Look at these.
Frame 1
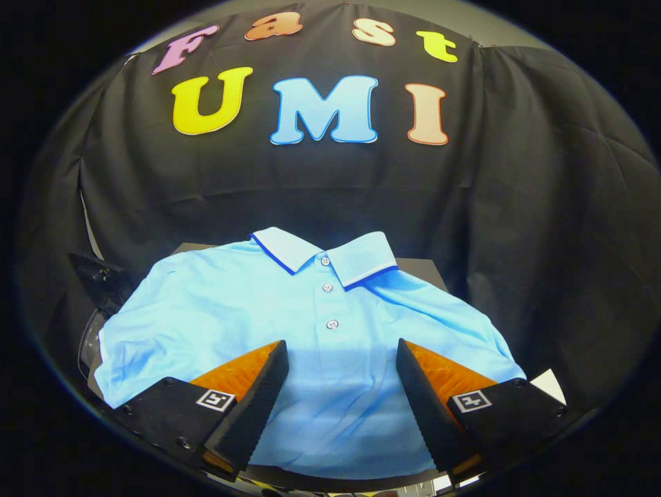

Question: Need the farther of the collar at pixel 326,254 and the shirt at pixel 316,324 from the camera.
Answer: The collar

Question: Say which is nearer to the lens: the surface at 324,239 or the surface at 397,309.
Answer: The surface at 397,309

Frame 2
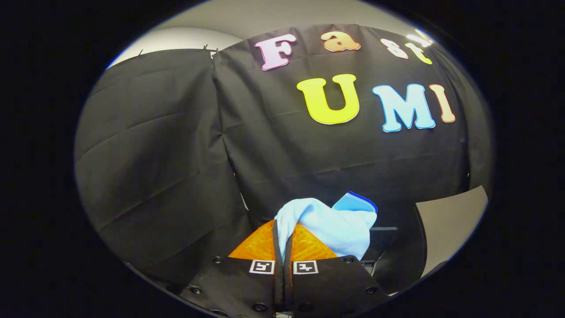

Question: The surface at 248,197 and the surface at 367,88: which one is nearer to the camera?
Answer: The surface at 367,88

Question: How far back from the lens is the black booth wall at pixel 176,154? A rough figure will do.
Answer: 505 millimeters

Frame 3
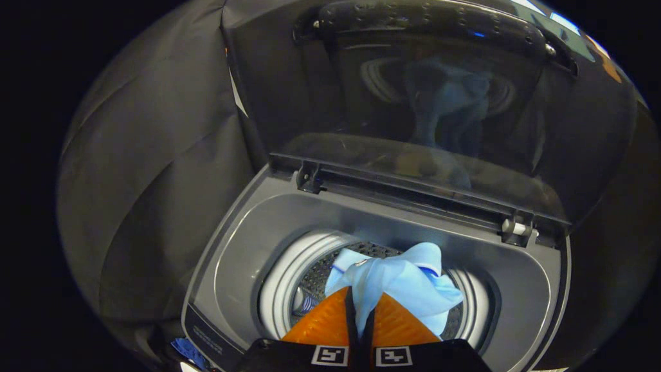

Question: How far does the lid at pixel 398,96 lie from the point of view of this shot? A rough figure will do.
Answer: 153 millimeters

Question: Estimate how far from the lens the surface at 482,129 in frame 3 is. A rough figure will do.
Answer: 133 millimeters

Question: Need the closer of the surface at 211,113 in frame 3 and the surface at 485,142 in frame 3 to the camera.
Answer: The surface at 485,142 in frame 3

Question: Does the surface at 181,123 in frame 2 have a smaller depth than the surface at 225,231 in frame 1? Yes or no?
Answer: Yes

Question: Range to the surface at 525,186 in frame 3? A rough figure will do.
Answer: 134 millimeters

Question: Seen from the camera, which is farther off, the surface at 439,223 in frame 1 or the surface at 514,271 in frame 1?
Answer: The surface at 439,223 in frame 1

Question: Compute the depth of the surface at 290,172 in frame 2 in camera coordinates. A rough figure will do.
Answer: 786 millimeters

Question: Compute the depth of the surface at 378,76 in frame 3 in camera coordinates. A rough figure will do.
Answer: 150 millimeters

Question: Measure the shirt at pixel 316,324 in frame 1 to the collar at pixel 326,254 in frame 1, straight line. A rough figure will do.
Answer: 81 millimeters

